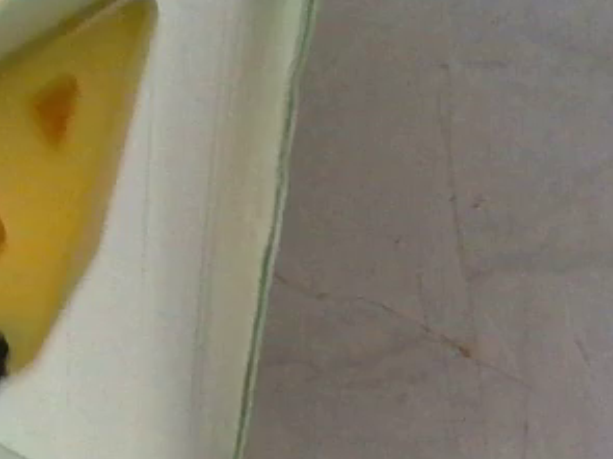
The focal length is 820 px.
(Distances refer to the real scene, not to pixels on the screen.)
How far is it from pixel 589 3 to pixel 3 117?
0.11 meters

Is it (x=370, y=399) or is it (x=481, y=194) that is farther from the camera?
(x=370, y=399)

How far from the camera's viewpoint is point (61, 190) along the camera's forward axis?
76 mm

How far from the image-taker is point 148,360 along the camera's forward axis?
0.727 feet

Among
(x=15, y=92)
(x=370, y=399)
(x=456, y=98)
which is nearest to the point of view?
(x=15, y=92)

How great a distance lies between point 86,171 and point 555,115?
0.10 metres

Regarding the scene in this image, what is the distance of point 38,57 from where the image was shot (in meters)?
0.07

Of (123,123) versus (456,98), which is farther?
(456,98)

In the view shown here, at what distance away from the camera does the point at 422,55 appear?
0.17 meters

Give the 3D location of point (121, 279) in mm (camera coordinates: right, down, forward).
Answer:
(-52, 14, 225)

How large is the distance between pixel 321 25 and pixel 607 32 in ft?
0.19

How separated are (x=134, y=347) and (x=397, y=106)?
0.337 ft

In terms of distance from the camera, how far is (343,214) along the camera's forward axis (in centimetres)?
18.5

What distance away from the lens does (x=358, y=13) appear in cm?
17.4

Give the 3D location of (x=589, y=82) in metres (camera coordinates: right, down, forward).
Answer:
(0.048, -0.025, 0.152)

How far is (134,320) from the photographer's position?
0.22 m

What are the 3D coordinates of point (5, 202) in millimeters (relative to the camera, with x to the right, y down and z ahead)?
(-28, -3, 74)

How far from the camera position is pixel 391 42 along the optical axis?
0.17 m

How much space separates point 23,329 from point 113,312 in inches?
6.22

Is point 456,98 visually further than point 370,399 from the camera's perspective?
No

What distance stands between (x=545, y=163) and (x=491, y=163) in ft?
0.03

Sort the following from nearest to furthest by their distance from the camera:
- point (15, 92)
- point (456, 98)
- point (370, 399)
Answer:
point (15, 92) < point (456, 98) < point (370, 399)

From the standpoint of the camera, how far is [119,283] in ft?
0.74
